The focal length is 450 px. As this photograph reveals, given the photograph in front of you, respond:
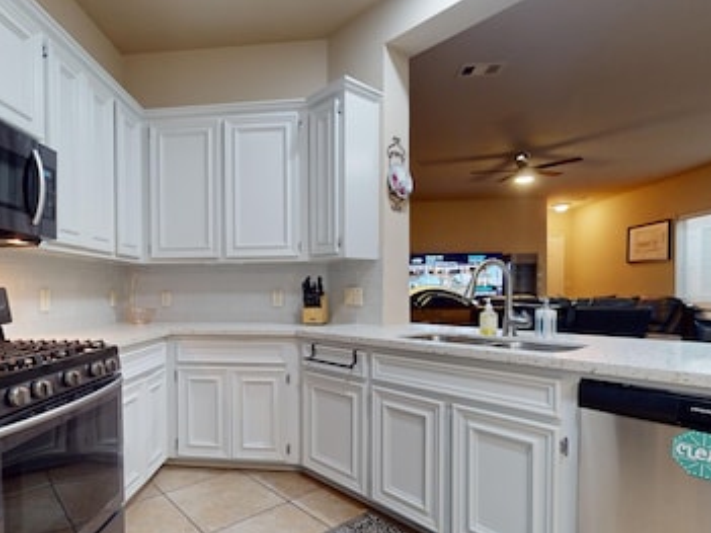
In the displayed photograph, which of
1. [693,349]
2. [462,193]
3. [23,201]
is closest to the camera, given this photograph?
[23,201]

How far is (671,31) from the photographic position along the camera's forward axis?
11.3 ft

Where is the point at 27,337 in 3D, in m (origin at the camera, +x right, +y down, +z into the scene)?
(-1.59, 0.34, 1.90)

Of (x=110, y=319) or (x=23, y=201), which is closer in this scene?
(x=23, y=201)

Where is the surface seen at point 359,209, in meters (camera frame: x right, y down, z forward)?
(-0.02, -0.32, 2.75)

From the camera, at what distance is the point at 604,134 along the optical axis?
18.0 ft

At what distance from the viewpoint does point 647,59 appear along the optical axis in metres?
3.81

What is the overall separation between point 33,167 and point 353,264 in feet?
6.17

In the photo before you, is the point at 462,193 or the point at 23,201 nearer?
the point at 23,201

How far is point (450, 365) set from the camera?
74.1 inches

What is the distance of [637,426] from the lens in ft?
4.84

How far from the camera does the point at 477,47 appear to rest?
11.2 ft

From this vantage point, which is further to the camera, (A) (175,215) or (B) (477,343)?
(A) (175,215)

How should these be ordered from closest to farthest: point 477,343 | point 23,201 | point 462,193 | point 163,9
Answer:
point 23,201, point 477,343, point 163,9, point 462,193

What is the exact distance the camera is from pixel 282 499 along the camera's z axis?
2253 mm

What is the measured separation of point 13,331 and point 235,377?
118 centimetres

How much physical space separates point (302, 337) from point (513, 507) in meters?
1.27

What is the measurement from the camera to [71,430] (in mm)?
1372

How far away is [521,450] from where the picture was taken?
5.51 ft

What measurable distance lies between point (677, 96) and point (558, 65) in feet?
4.67

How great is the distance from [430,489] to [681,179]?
7.12 metres

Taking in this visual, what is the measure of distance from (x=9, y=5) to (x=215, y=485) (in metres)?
2.41

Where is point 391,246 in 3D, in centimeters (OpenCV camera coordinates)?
(18, -11, 288)
